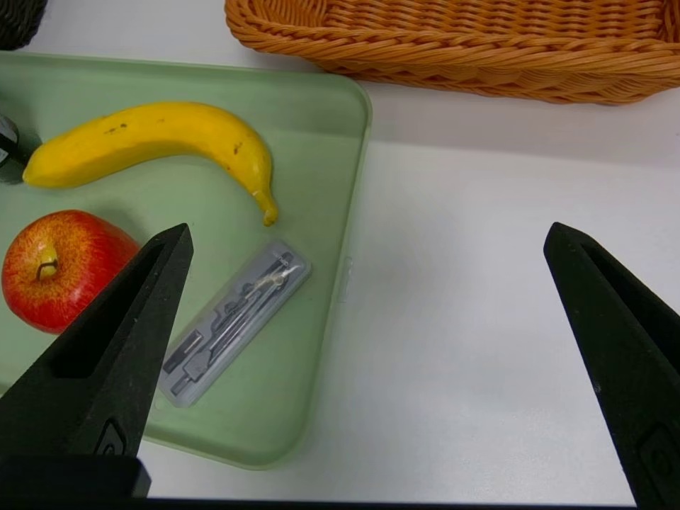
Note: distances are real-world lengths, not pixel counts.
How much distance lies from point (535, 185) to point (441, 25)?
13.2 cm

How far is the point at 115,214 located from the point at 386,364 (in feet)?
0.752

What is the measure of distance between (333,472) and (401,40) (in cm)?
25.1

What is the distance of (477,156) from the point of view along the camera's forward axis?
0.313m

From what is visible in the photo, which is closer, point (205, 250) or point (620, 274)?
point (620, 274)

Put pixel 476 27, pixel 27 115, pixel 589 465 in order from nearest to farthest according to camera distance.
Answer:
pixel 589 465 < pixel 476 27 < pixel 27 115

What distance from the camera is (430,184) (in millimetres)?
314

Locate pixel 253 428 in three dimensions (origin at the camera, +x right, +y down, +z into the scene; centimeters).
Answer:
(-5.5, 11.0, 28.9)

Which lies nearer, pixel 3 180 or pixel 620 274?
pixel 620 274

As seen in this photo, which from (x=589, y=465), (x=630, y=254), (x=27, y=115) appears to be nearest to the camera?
(x=589, y=465)

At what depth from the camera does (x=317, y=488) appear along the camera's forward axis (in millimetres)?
276

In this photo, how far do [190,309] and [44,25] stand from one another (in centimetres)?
30.9

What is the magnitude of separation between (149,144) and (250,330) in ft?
0.495

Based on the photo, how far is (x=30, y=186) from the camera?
0.362 meters

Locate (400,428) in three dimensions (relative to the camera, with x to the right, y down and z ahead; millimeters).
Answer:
(36, 105, 278)

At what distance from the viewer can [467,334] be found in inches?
11.25

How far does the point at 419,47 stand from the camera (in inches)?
9.48

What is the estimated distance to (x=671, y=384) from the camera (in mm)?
70

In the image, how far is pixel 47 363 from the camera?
2.84 inches

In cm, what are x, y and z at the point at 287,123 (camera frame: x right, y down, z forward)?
(-3.9, -9.7, 34.0)

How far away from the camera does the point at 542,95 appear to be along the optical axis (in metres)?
0.306

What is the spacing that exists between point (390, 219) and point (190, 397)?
0.174 metres

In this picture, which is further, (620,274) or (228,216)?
(228,216)
